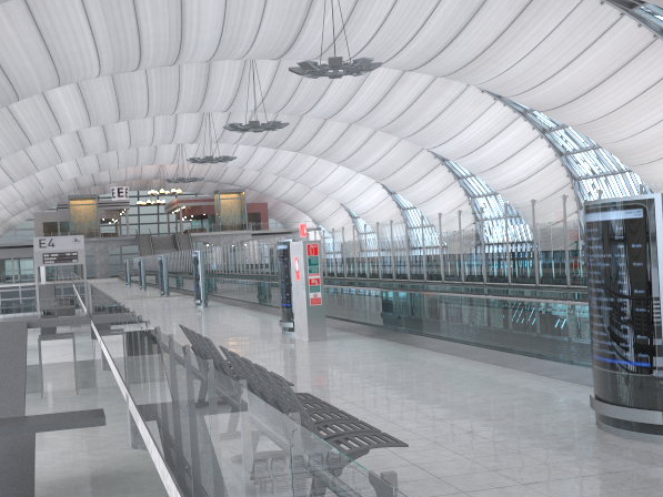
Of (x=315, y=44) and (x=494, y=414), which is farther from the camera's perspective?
(x=315, y=44)

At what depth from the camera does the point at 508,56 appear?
5025 centimetres

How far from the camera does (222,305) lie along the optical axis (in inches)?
1303

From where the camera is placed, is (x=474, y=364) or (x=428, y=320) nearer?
(x=474, y=364)

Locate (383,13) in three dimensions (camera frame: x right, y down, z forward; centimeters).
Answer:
(248, -1115, 4678)

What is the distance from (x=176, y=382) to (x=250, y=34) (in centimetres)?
4231

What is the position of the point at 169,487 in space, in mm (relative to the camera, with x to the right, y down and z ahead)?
(-1262, 1865, 7685)

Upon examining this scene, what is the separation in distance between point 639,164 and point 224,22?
25515 mm

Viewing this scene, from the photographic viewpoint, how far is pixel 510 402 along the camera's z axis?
9693 mm

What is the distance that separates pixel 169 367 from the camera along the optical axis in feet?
22.9

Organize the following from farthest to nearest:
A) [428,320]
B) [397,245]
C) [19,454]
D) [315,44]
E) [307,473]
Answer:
[315,44] → [19,454] → [397,245] → [428,320] → [307,473]

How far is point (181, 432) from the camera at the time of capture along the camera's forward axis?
6.43 metres

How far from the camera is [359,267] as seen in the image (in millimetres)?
24064

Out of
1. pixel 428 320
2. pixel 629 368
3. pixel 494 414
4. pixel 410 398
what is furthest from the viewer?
pixel 428 320

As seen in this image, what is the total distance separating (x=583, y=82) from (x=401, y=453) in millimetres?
46591

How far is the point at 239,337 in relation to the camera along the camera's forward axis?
19.4m

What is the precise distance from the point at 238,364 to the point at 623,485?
9.28ft

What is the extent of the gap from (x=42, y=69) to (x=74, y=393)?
16950mm

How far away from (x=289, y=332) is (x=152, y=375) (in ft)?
35.9

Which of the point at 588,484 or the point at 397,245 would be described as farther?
the point at 397,245

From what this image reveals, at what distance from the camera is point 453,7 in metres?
46.6

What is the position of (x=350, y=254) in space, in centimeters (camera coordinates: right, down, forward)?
(48, 15, 2474)

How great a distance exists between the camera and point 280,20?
4631 cm
